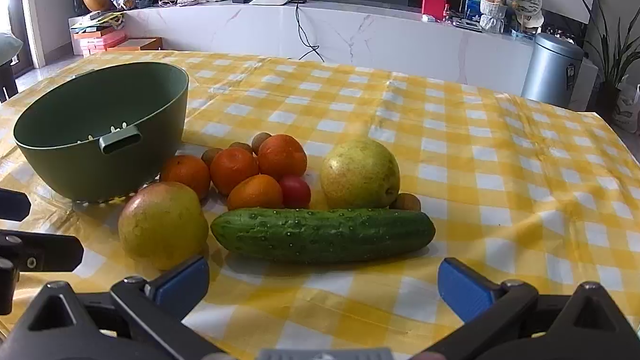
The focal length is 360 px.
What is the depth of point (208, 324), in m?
0.20
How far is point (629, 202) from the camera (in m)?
0.33
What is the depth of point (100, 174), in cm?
25.6
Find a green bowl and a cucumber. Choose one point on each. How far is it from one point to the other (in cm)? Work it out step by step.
Green bowl: at (138, 98), depth ≈ 38.9 cm
Cucumber: at (281, 235), depth ≈ 23.6 cm
Gap in the image plane ≈ 23.9 cm
Depth gap = 38.9 - 23.6 = 15.3 cm
Distance = √(gap in the image plane² + depth gap²) = √(23.9² + 15.3²) = 28.4 cm
